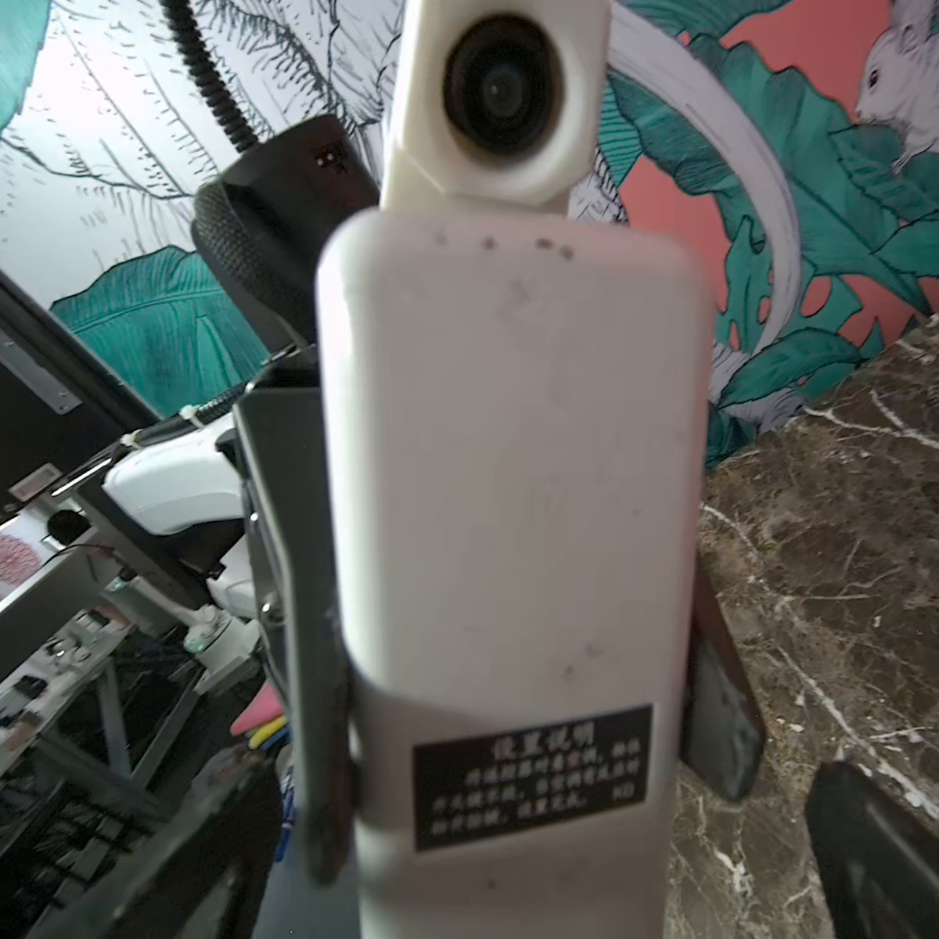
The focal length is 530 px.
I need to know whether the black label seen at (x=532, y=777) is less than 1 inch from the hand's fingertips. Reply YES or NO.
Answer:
YES.
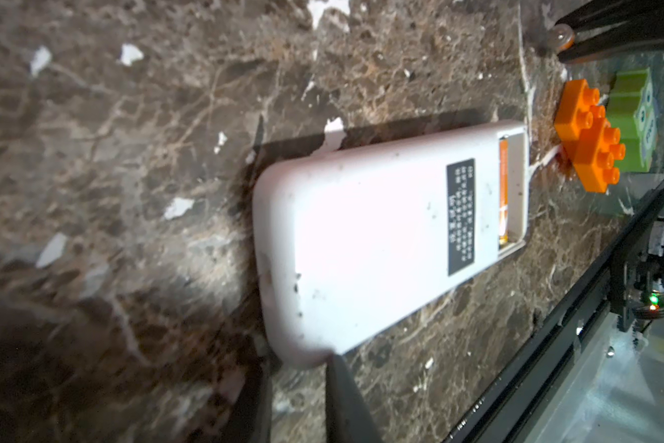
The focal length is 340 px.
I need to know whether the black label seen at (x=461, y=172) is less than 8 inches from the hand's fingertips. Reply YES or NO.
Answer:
YES.
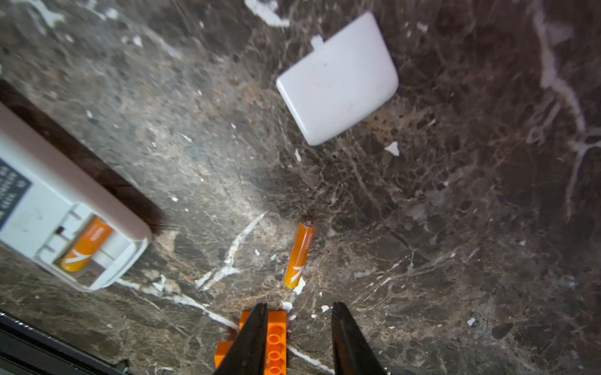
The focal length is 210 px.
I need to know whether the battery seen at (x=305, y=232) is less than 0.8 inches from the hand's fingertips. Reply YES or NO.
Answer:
NO.
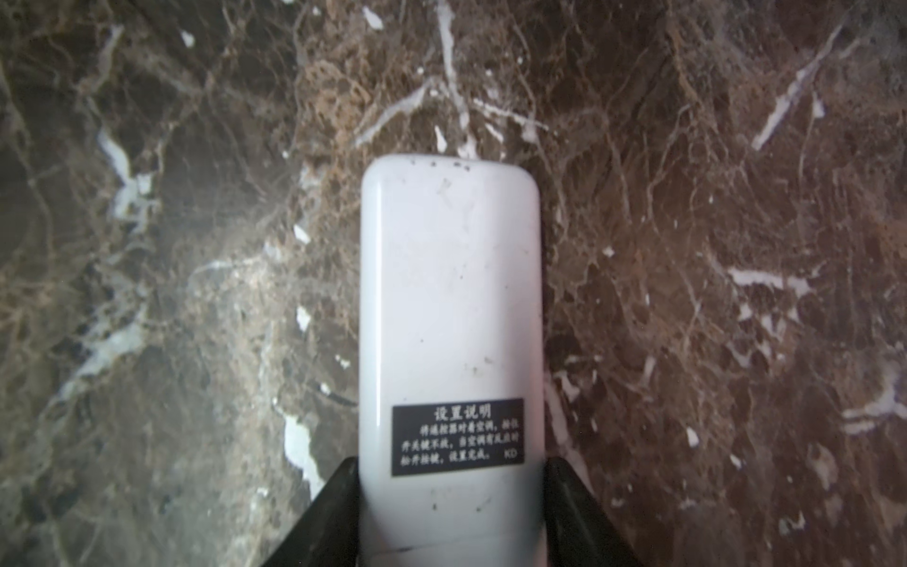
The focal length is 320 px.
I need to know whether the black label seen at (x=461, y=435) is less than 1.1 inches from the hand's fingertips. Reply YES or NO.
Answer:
YES.
